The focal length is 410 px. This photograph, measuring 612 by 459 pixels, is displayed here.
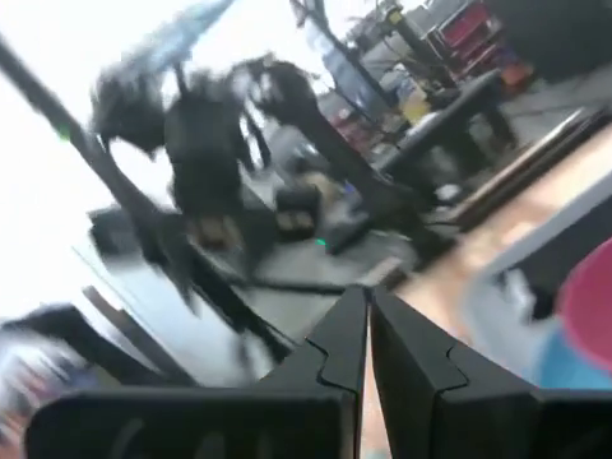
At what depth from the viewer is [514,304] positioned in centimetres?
45.7

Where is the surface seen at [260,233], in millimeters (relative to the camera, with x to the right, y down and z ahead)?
(-36, 4, 340)

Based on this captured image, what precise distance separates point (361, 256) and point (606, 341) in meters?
1.14

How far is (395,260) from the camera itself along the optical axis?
87.8cm

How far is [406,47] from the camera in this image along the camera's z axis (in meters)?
1.60

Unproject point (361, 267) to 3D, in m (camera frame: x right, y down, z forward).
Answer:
(0.188, 0.126, 1.383)

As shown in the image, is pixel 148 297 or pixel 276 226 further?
pixel 148 297

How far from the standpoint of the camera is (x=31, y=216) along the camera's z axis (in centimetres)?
316.6

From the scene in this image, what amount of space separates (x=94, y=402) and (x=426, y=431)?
0.05 m

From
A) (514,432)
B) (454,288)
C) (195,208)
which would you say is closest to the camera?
(514,432)

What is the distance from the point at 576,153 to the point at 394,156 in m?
0.67

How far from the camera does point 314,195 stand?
14.36 inches

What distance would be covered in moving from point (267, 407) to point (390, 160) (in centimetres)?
133.5

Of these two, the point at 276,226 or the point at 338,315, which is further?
the point at 276,226

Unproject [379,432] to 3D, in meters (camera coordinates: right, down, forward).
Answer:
(0.081, 0.225, 0.451)

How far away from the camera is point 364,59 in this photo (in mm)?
1593

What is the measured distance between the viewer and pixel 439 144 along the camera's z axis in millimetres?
1279

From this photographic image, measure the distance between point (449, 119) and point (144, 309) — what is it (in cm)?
339.0

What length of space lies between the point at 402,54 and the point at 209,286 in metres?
1.24

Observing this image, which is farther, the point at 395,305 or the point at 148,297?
the point at 148,297

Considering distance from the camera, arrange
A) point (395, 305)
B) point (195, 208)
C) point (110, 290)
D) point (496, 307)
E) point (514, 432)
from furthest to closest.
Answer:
point (110, 290)
point (496, 307)
point (195, 208)
point (395, 305)
point (514, 432)

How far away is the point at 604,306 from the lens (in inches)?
10.28

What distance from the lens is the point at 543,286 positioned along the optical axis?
43.2 centimetres
